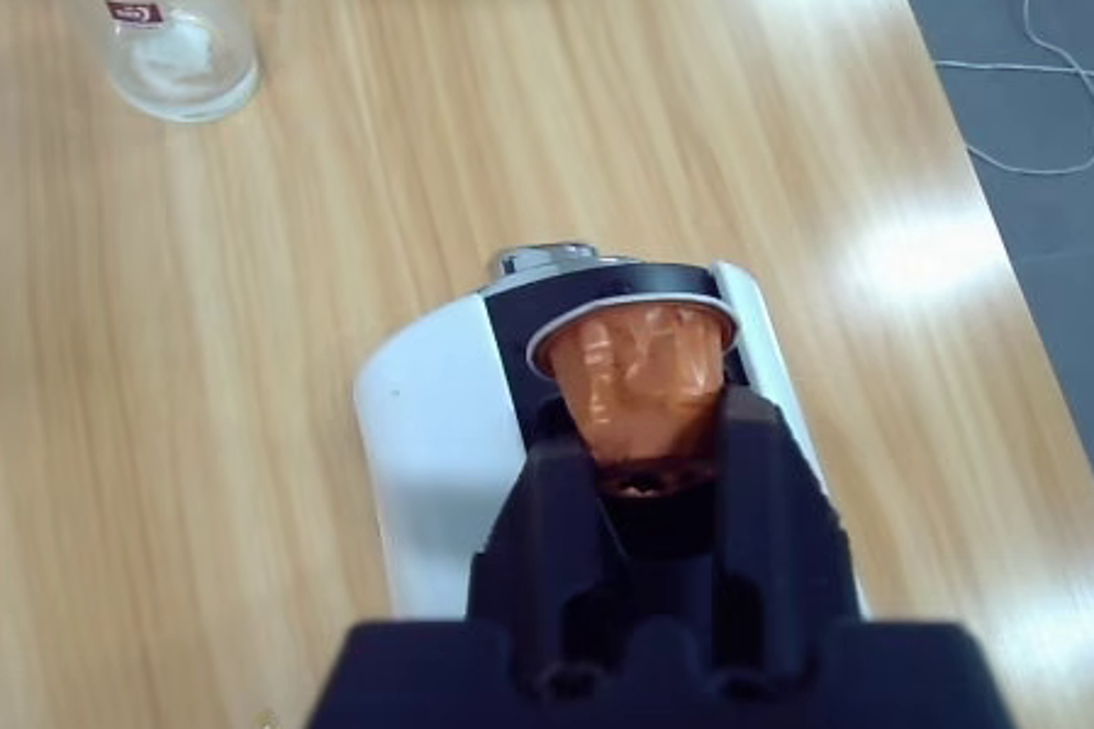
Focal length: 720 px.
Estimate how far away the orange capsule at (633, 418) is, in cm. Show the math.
Actual span ≈ 3.0 cm
Edges: (633, 303), (633, 498)
Span in the image = 498 − 303 = 195 px
Distance from the camera = focal length × actual span / span in the image = 720 × 3.0 / 195 = 11.1 cm
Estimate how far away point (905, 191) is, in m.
0.46
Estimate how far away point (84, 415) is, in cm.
29.7
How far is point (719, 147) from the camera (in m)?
0.43
